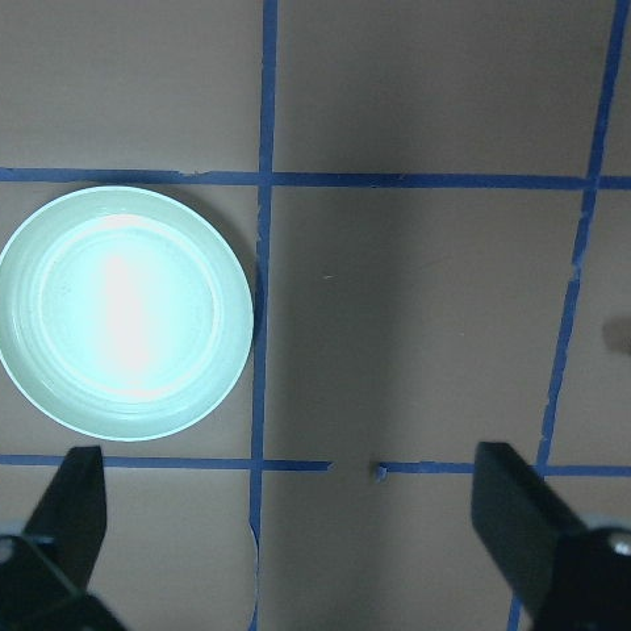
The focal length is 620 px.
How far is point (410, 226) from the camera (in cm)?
45.9
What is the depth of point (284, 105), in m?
0.437
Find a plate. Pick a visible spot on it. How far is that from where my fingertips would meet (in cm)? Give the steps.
Where the fingertips would meet: pixel (287, 462), depth ≈ 15.9 cm
Plate: pixel (122, 308), depth ≈ 47.3 cm
Forward = object depth - fingertip depth = 47.3 - 15.9 = 31.4 cm
Right of the fingertips ≈ -10.4 cm
Down from the fingertips ≈ -4.2 cm
Distance = sqrt(forward^2 + right^2 + down^2) = sqrt(31.4^2 + (-10.4)^2 + (-4.2)^2) = 33.3 cm
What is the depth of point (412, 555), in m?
0.542
